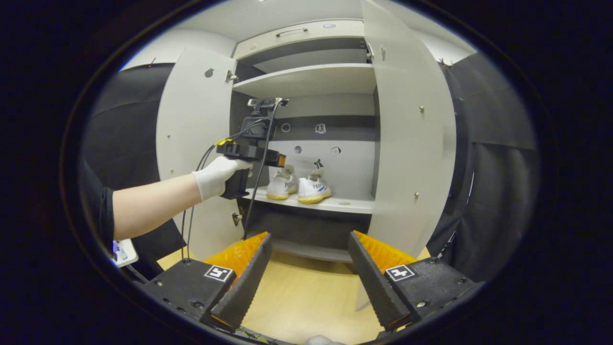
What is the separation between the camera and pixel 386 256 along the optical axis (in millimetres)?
91

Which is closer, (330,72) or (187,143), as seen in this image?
(187,143)

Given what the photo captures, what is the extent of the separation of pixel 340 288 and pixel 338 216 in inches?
14.50

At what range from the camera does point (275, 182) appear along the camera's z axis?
45.4 centimetres

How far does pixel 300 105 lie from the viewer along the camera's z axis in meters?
0.617

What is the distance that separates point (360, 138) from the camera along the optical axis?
1.890 ft

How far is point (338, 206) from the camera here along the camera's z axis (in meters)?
0.404

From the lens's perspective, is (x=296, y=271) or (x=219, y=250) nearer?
(x=219, y=250)

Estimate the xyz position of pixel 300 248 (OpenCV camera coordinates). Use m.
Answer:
(-0.025, 0.283, 0.477)

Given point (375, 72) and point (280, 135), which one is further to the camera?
point (280, 135)

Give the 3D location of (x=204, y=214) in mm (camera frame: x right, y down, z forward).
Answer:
(-304, 127, 365)

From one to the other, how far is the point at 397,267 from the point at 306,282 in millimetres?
506

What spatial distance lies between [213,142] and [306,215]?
1.787 feet

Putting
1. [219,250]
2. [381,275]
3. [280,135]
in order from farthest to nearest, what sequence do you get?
[280,135], [219,250], [381,275]

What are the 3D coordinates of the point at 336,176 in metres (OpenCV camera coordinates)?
(0.120, 0.001, 0.647)

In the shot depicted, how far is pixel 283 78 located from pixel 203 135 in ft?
1.037

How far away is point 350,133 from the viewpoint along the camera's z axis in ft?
1.916

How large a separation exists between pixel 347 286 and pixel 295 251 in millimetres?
238

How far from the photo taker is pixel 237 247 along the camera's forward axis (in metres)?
0.110

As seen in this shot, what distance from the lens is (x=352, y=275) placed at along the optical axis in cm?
43.6

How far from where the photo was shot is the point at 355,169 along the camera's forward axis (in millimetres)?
615

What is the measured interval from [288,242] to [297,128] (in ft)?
1.744

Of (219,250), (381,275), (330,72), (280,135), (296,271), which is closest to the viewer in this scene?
(381,275)
